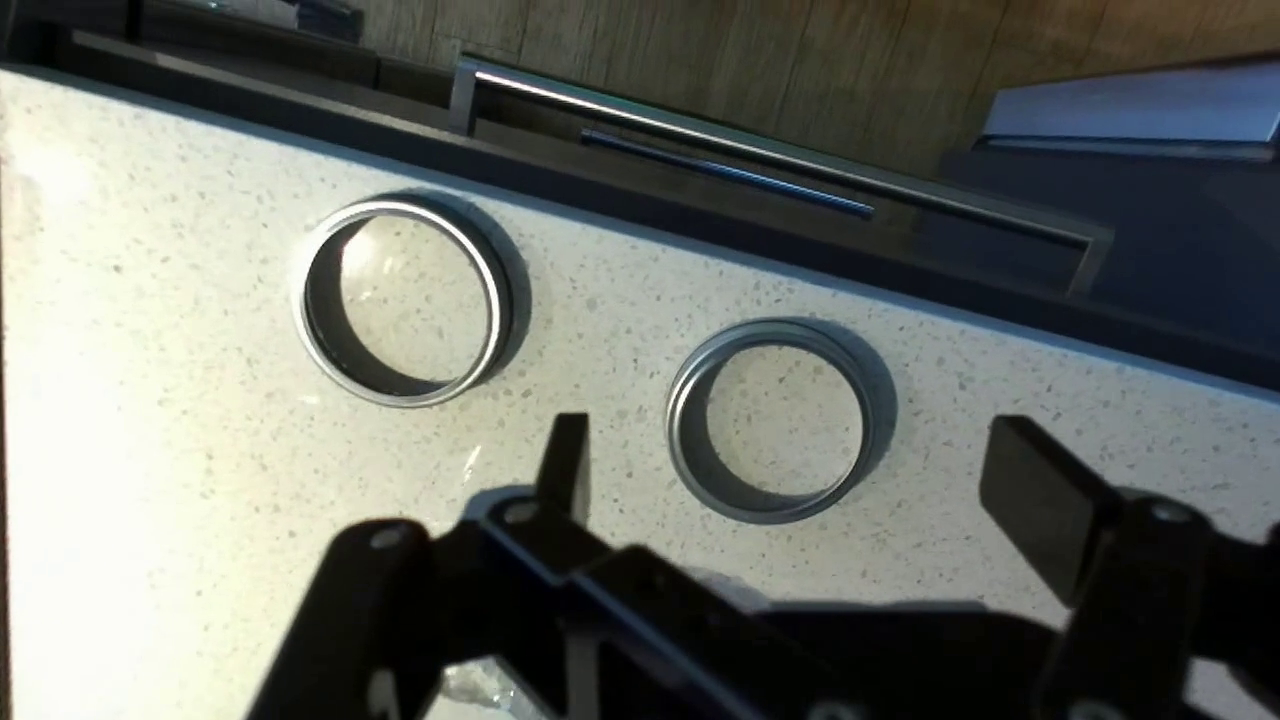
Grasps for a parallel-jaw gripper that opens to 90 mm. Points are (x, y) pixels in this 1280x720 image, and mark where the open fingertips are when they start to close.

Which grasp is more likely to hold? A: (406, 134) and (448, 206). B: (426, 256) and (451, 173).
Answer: B

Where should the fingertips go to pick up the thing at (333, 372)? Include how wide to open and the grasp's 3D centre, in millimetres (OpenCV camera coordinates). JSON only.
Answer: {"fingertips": [[329, 184], [375, 251]], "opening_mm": 31, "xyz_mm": [-118, -58, 298]}

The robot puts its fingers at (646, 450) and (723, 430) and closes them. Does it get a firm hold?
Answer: Yes

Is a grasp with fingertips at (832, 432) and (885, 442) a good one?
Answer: Yes

